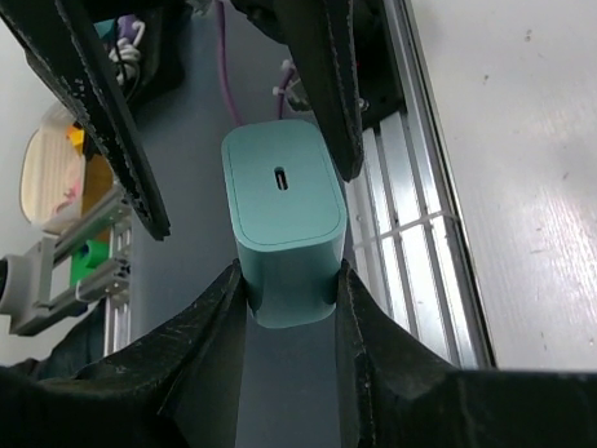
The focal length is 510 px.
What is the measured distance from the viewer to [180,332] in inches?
3.68

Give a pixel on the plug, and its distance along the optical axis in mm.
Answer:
(284, 209), 124 mm

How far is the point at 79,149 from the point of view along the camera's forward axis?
1295 mm

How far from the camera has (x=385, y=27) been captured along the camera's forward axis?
467 mm

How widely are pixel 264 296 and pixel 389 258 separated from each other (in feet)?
0.973

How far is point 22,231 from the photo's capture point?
1.352m

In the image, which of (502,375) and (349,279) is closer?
(502,375)

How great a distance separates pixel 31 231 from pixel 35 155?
20.1 cm

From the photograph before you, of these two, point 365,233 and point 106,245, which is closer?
point 365,233

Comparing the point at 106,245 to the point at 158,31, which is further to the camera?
the point at 106,245

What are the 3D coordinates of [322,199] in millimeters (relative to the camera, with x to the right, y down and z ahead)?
(6, -6, 125)

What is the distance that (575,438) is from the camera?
31 millimetres

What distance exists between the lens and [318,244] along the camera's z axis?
11.9cm

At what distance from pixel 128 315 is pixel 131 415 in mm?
727

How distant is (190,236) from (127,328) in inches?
7.37

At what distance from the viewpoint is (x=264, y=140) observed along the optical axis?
13.8cm

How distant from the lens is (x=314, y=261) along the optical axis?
12.3 cm

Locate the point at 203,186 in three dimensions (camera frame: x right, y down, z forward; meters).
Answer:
(-0.122, -0.048, 0.657)
